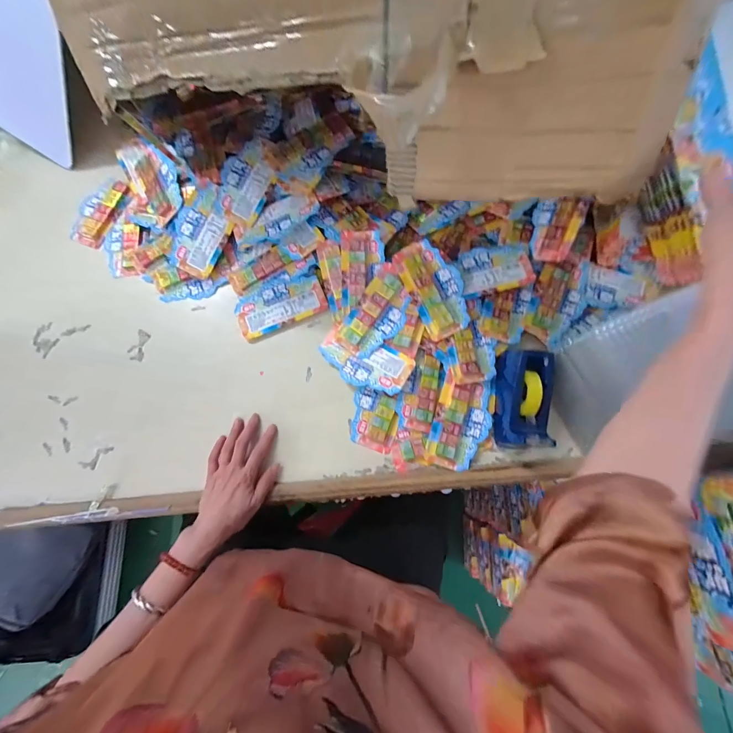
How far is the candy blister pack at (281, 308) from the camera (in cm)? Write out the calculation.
Edges: (238, 324), (322, 288)
Physical size: about 15.3 cm
Apparent size = sqrt((322 - 238)^2 + (324 - 288)^2) = 91 px
Focal length: about 320 px
Distance = focal length * physical size / apparent size = 320 * 15.3 / 91 = 53.8 cm
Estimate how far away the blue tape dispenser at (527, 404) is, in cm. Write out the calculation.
Edges: (522, 349), (521, 448)
Physical size: about 13.6 cm
Apparent size = sqrt((522 - 521)^2 + (448 - 349)^2) = 99 px
Distance = focal length * physical size / apparent size = 320 * 13.6 / 99 = 44.0 cm
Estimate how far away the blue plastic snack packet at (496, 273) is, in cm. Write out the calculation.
Edges: (460, 276), (531, 263)
Physical size: about 11.2 cm
Apparent size = sqrt((531 - 460)^2 + (276 - 263)^2) = 72 px
Distance = focal length * physical size / apparent size = 320 * 11.2 / 72 = 49.8 cm
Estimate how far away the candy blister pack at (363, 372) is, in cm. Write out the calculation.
Edges: (320, 347), (413, 369)
Physical size: about 14.7 cm
Apparent size = sqrt((413 - 320)^2 + (369 - 347)^2) = 96 px
Distance = focal length * physical size / apparent size = 320 * 14.7 / 96 = 49.0 cm
